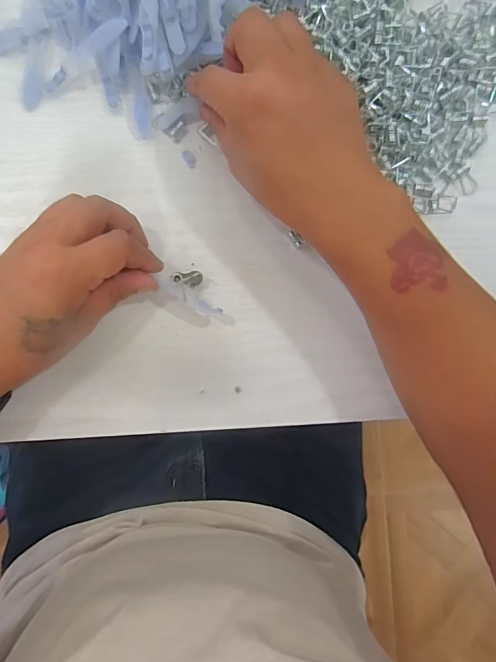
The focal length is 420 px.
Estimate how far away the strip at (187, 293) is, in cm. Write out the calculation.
Opposite edges: (158, 277), (223, 311)
Real span ~ 5.4 cm
Span in pixels = sqrt((223 - 158)**2 + (311 - 277)**2) = 73 px
Distance from the camera = focal length * real span / span in pixels = 420 * 5.4 / 73 = 31.1 cm
